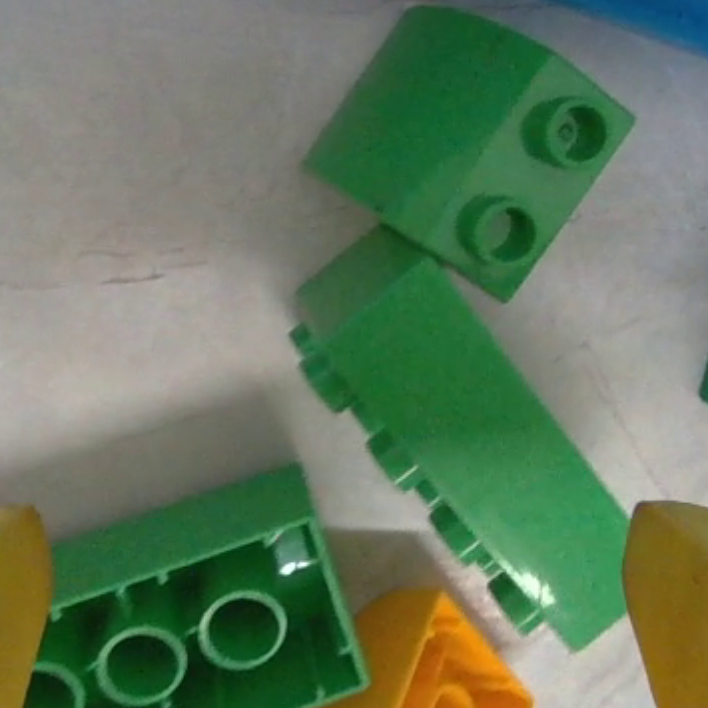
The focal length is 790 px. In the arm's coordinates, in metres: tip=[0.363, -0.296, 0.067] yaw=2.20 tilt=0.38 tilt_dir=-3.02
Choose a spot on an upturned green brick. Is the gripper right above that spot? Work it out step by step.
Upturned green brick: at (200, 627)
Where the gripper would land: (283, 421)
Offset right in the picture ≈ -0.016 m
Offset up in the picture ≈ -0.024 m
Picture right, in the arm's axes = (cos(yaw), sin(yaw)) = (cos(2.20), sin(2.20)) = (-0.589, 0.808)
Picture up, in the arm's axes = (-sin(yaw), cos(yaw)) = (-0.808, -0.589)
Move = offset right * picture right + offset up * picture up = -0.016 * (-0.589, 0.808) + (-0.024) * (-0.808, -0.589) = (0.029, 0.001) m
New position = tip + move = (0.363, -0.296) + (0.029, 0.001) = (0.392, -0.295) m
Distance to move = sqrt(0.029^2 + 0.001^2) = 0.029 m
Lined up (within 0.02 m)? 0.029 >= 0.02, so no
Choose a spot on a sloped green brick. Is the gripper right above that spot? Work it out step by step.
Sloped green brick: at (469, 148)
Where the gripper would land: (283, 421)
Offset right in the picture ≈ 0.021 m
Offset up in the picture ≈ 0.046 m
Picture right, in the arm's axes = (cos(yaw), sin(yaw)) = (cos(2.20), sin(2.20)) = (-0.589, 0.808)
Picture up, in the arm's axes = (-sin(yaw), cos(yaw)) = (-0.808, -0.589)
Move = offset right * picture right + offset up * picture up = 0.021 * (-0.589, 0.808) + 0.046 * (-0.808, -0.589) = (-0.050, -0.010) m
New position = tip + move = (0.363, -0.296) + (-0.050, -0.010) = (0.313, -0.306) m
Distance to move = sqrt((-0.050)^2 + (-0.010)^2) = 0.051 m
Lined up (within 0.02 m)? 0.051 >= 0.02, so no
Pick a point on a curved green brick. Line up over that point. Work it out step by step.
Curved green brick: at (469, 457)
Where the gripper would land: (283, 421)
Offset right in the picture ≈ 0.022 m
Offset up in the picture ≈ 0.004 m
Picture right, in the arm's axes = (cos(yaw), sin(yaw)) = (cos(2.20), sin(2.20)) = (-0.589, 0.808)
Picture up, in the arm's axes = (-sin(yaw), cos(yaw)) = (-0.808, -0.589)
Move = offset right * picture right + offset up * picture up = 0.022 * (-0.589, 0.808) + 0.004 * (-0.808, -0.589) = (-0.016, 0.015) m
New position = tip + move = (0.363, -0.296) + (-0.016, 0.015) = (0.347, -0.281) m
Distance to move = sqrt((-0.016)^2 + 0.015^2) = 0.022 m
Lined up before moving (within 0.02 m)? 0.022 >= 0.02, so no
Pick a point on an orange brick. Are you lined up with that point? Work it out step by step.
Orange brick: at (439, 687)
Where the gripper would land: (283, 421)
Offset right in the picture ≈ 0.023 m
Offset up in the picture ≈ -0.044 m
Picture right, in the arm's axes = (cos(yaw), sin(yaw)) = (cos(2.20), sin(2.20)) = (-0.589, 0.808)
Picture up, in the arm's axes = (-sin(yaw), cos(yaw)) = (-0.808, -0.589)
Move = offset right * picture right + offset up * picture up = 0.023 * (-0.589, 0.808) + (-0.044) * (-0.808, -0.589) = (0.022, 0.044) m
New position = tip + move = (0.363, -0.296) + (0.022, 0.044) = (0.385, -0.252) m
Distance to move = sqrt(0.022^2 + 0.044^2) = 0.049 m
Lined up (within 0.02 m)? 0.049 >= 0.02, so no
